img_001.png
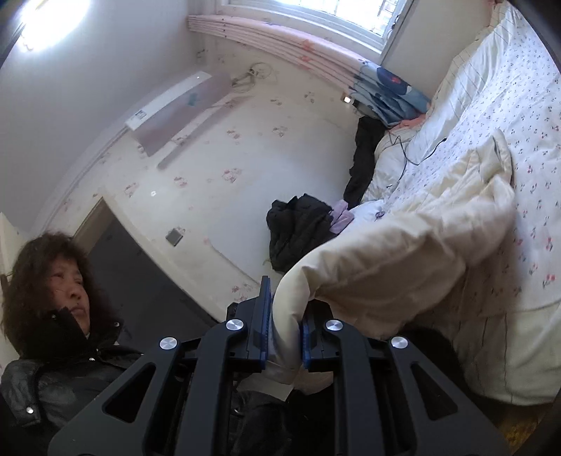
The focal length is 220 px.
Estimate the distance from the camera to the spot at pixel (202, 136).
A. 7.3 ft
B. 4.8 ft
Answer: B
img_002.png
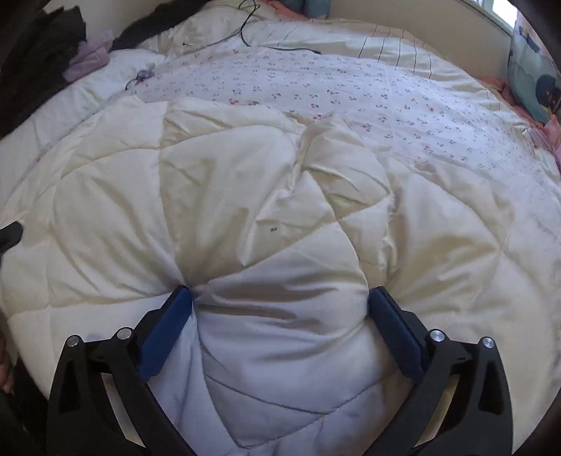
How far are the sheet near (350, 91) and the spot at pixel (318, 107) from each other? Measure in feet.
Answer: 0.3 ft
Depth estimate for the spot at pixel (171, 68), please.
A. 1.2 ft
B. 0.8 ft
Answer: A
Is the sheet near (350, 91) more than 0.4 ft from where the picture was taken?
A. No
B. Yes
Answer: B
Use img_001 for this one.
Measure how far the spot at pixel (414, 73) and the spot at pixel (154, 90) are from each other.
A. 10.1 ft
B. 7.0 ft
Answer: B
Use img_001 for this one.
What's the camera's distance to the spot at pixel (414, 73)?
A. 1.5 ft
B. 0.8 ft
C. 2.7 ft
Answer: C
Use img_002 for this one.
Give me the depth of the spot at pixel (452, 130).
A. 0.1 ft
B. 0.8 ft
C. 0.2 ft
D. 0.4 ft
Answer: B
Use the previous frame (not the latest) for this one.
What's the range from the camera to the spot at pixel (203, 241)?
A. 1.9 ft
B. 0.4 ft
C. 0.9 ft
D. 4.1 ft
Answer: D
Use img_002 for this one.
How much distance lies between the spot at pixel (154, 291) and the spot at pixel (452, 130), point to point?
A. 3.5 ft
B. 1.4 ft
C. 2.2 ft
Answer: B
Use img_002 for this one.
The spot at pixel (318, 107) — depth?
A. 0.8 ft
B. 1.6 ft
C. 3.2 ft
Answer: A
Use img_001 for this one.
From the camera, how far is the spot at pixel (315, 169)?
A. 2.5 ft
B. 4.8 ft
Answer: B
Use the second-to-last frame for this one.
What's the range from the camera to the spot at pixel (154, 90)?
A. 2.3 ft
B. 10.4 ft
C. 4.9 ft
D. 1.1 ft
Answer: C
